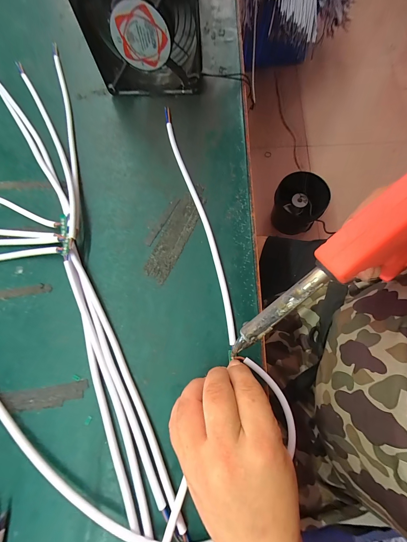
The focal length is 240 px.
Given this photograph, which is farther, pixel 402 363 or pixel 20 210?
pixel 20 210

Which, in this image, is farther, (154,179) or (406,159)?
(406,159)

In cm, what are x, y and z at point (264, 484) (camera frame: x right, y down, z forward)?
(3.7, 13.0, 14.1)

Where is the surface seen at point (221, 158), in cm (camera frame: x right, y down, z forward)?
(2.2, -13.3, 30.0)

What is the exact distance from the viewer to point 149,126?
0.321 metres

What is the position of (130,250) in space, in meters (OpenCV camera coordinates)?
(-0.079, -0.022, 0.269)

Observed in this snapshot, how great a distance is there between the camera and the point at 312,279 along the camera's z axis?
0.575 ft

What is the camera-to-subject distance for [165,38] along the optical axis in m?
0.274

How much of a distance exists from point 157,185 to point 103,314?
15.8cm

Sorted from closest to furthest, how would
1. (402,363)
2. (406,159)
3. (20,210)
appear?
(402,363) → (20,210) → (406,159)

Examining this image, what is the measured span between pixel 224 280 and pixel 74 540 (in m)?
0.255

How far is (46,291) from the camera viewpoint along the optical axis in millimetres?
261

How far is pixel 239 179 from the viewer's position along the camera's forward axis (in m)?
0.287

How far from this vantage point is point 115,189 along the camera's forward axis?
0.293m

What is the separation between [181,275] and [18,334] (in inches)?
6.91

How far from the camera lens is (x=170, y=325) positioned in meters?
0.239

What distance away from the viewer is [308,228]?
1024mm

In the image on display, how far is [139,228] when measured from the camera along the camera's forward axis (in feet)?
0.906

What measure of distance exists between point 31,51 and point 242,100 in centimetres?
31.4

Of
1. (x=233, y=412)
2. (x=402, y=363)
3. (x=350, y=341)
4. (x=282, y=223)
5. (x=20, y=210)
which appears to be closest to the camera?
(x=233, y=412)

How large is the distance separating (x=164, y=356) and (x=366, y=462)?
216 mm

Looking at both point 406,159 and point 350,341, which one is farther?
point 406,159

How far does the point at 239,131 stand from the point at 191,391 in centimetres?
29.4
